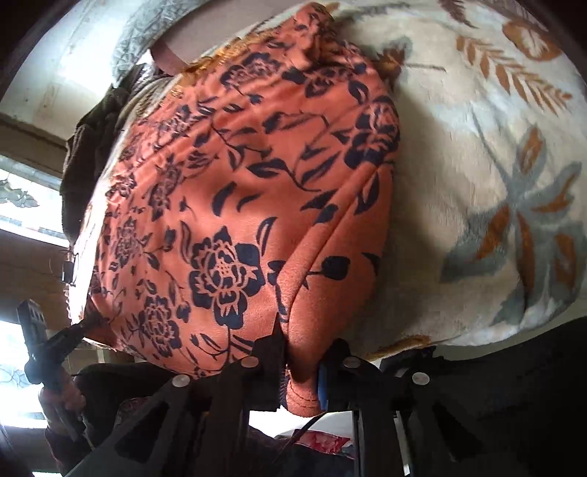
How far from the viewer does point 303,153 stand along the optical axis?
13.8 centimetres

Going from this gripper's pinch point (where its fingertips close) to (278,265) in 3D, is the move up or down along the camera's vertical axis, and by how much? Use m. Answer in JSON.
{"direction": "up", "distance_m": 0.033}

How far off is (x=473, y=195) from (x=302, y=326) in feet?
0.382

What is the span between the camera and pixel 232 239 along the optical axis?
14.8cm

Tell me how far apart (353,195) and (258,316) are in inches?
3.65

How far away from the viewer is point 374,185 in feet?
0.335

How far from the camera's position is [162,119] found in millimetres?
261

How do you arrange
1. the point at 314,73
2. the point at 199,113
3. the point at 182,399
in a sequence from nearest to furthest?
the point at 182,399, the point at 314,73, the point at 199,113

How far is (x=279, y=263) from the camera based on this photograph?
12.6 cm

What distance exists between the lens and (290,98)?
0.156 meters

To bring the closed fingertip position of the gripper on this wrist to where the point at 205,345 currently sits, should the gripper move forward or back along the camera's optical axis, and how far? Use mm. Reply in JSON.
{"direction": "forward", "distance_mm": 31}

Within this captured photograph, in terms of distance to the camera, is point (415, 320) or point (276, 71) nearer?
point (415, 320)

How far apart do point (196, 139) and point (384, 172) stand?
196mm

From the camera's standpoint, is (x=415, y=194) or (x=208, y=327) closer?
(x=415, y=194)

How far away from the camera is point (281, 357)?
8.2 centimetres

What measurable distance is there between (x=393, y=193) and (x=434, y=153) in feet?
0.130

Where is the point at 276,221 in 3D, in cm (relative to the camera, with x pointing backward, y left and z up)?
(-13.0, 1.3, 2.2)

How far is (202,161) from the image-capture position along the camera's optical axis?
18.1cm

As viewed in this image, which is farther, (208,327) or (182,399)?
(208,327)

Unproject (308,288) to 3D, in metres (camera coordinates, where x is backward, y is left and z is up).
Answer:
(-0.094, -0.005, -0.013)

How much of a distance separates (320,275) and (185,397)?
0.070m

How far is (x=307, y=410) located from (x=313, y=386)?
0.054ft

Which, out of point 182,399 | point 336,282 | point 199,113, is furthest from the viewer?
point 199,113

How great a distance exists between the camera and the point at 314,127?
0.139 m

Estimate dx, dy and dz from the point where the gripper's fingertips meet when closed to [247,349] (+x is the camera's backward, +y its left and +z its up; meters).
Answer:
(-0.017, 0.036, -0.027)

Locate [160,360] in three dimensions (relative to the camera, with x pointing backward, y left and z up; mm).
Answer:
(-191, 147, -109)

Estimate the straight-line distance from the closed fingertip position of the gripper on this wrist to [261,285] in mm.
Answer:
32
